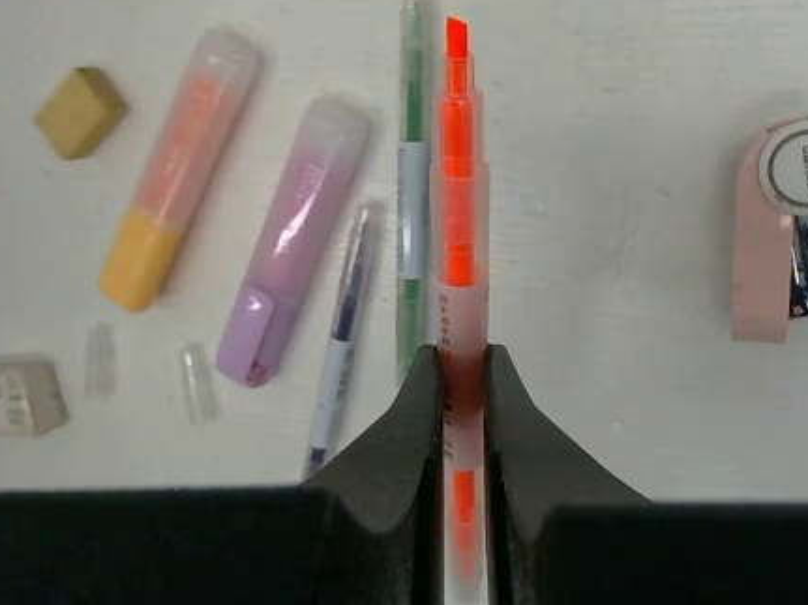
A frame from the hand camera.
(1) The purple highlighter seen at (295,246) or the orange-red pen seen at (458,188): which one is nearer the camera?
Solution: The orange-red pen is closest.
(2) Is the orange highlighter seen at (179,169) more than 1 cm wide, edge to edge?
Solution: Yes.
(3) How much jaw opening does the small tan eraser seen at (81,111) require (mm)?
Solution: Something like 25 mm.
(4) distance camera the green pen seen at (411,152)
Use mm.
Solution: Estimated at 251 mm.
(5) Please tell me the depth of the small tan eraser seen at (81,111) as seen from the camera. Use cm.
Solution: The camera is 28.2 cm from the small tan eraser seen at (81,111).
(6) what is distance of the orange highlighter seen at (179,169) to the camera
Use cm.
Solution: About 27.3 cm.
